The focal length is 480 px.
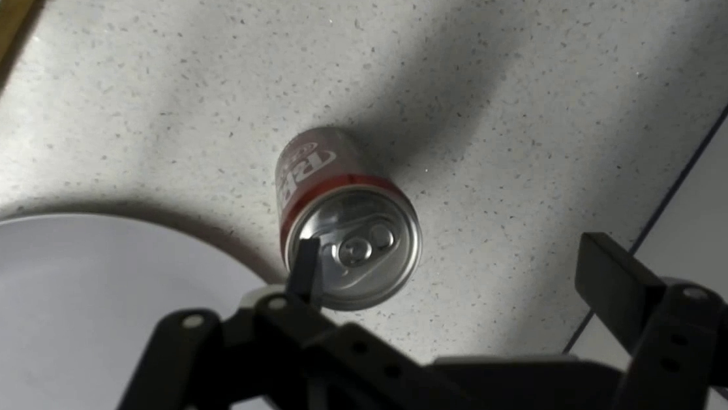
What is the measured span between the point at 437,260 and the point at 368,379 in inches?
9.49

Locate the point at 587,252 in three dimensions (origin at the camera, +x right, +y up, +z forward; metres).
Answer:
(0.072, -0.015, 0.153)

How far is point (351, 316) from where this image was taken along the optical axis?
1.047 feet

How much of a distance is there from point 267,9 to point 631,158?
0.249 metres

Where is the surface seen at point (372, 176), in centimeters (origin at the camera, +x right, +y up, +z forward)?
(0.3, 1.1, 18.4)

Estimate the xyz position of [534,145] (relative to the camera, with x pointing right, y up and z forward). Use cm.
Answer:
(10.7, 3.8, 30.1)

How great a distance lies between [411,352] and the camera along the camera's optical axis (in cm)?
34.0

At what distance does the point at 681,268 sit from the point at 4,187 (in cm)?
40.2

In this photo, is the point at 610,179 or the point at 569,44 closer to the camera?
the point at 569,44

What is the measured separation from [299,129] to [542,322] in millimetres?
229

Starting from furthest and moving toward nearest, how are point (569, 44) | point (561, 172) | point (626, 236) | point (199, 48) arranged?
1. point (626, 236)
2. point (561, 172)
3. point (569, 44)
4. point (199, 48)

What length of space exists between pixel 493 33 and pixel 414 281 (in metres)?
0.161

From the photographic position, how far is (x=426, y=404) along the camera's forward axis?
0.244ft

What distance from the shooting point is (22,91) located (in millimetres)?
235

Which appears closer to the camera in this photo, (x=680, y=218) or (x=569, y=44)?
(x=569, y=44)

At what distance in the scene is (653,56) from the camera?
29.5 cm

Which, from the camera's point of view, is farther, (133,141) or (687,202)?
(687,202)

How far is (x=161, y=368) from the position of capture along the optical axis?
9.0cm

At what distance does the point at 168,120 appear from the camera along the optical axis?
25.3 centimetres

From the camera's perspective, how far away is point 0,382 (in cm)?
28.3

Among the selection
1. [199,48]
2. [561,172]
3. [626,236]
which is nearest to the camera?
[199,48]

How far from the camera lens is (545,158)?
1.002 ft

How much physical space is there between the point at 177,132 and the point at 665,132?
0.305m
